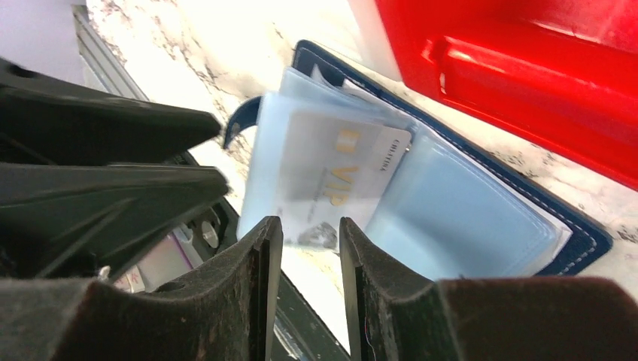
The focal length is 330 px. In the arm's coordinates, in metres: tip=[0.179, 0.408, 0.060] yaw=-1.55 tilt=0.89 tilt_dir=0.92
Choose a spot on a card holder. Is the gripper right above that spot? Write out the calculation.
Card holder: pixel (453, 225)
Where the gripper would land: (326, 215)
Gap right in the picture ≈ 0.051 m
Gap up in the picture ≈ 0.004 m
Picture right, in the arm's axes = (cos(yaw), sin(yaw)) = (cos(-1.55), sin(-1.55)) = (0.021, -1.000)
Picture up, in the arm's axes = (-sin(yaw), cos(yaw)) = (1.000, 0.021)
Move = gap right × picture right + gap up × picture up = 0.051 × (0.021, -1.000) + 0.004 × (1.000, 0.021) = (0.005, -0.051) m
New position = tip + move = (0.179, 0.408) + (0.005, -0.051) = (0.184, 0.357) m
Length of the move = √(0.005² + (-0.051)²) = 0.051 m
Lined up (within 0.02 m)? 0.051 ≥ 0.02, so no
